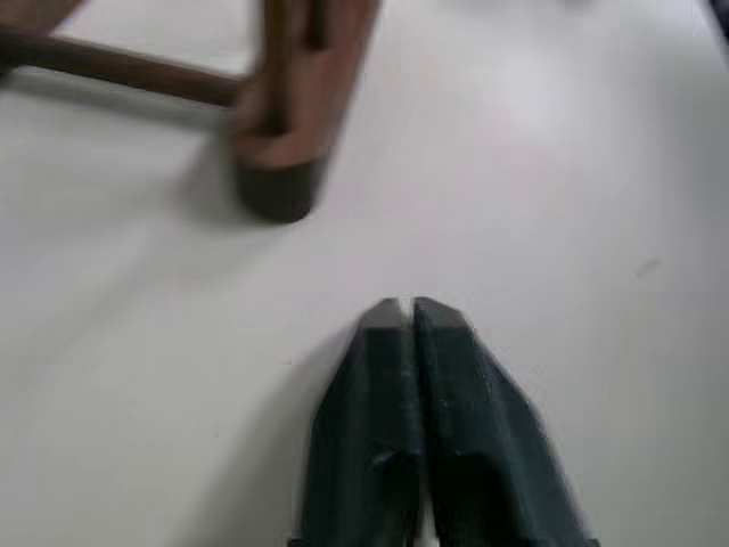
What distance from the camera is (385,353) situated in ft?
0.246

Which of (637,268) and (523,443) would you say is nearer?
(523,443)

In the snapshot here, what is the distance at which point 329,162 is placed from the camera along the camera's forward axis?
13.0 centimetres

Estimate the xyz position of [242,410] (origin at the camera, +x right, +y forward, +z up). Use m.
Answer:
(-0.024, 0.090, -0.027)

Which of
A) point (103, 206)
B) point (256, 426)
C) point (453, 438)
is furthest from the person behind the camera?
point (103, 206)

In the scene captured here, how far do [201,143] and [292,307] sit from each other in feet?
0.189

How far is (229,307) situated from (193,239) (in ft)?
0.069

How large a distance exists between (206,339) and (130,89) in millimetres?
85

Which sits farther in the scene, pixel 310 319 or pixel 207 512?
pixel 310 319

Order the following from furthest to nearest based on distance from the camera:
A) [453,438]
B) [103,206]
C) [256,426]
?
[103,206] > [256,426] > [453,438]

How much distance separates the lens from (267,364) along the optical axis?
0.315 feet

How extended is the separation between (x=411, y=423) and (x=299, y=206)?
0.221 ft

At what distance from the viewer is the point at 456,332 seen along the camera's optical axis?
79mm

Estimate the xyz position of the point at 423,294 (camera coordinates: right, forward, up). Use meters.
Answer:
(0.014, 0.110, -0.005)

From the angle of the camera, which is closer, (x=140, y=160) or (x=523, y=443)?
(x=523, y=443)

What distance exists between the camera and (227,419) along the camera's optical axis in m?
0.089

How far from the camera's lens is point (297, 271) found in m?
0.109

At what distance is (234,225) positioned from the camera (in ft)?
0.372

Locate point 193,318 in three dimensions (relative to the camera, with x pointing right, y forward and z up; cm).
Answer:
(-3.8, 9.9, -1.0)

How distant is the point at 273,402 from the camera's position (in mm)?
92

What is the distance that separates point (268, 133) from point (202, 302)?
0.041 metres

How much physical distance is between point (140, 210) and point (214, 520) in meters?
0.074

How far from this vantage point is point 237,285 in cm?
10.5
